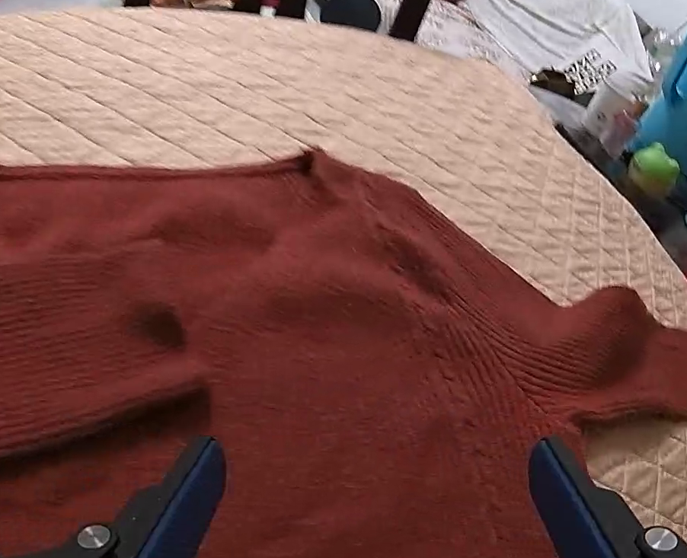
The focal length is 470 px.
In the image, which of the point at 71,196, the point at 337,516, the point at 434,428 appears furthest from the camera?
the point at 71,196

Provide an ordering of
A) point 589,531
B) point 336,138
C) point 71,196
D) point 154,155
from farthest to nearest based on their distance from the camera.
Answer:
point 336,138
point 154,155
point 71,196
point 589,531

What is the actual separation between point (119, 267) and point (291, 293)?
7.3 cm

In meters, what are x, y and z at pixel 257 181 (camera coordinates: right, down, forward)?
(-0.045, -0.051, 0.239)

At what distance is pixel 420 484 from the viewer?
6.12 inches

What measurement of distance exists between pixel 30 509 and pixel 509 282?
24.5cm

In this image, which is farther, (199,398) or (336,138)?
(336,138)

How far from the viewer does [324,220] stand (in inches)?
9.01

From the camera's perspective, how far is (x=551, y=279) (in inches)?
10.94

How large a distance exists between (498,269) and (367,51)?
11.28 inches

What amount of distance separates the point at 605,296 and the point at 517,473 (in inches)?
4.55

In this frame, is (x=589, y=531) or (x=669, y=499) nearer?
(x=589, y=531)

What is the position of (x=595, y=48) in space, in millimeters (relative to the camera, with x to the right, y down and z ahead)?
(975, -942, 1504)

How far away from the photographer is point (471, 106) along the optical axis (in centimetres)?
41.5

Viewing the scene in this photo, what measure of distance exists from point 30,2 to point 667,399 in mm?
2976

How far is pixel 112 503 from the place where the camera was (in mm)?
120

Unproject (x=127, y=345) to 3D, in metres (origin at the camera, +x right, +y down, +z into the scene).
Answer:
(-0.077, 0.022, 0.154)

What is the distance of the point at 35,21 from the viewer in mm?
302

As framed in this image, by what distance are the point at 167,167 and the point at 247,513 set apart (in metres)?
0.177

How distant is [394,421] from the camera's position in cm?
17.0

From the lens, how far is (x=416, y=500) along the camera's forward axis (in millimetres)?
151

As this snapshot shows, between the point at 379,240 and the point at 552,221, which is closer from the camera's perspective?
the point at 379,240

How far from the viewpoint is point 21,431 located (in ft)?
0.382
